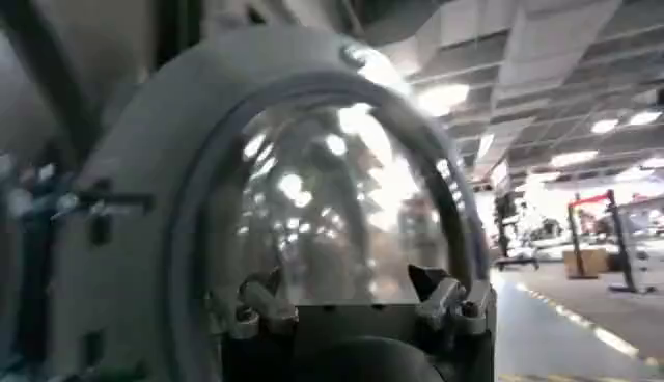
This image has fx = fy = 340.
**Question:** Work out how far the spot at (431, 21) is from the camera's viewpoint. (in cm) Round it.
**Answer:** 495

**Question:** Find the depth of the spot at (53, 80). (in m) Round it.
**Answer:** 0.25

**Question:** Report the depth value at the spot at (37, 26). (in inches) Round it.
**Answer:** 10

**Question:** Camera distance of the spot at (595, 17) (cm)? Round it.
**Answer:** 448

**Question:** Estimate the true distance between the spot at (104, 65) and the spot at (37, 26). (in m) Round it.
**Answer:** 0.05

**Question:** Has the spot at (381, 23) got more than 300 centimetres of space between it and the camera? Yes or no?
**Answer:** Yes

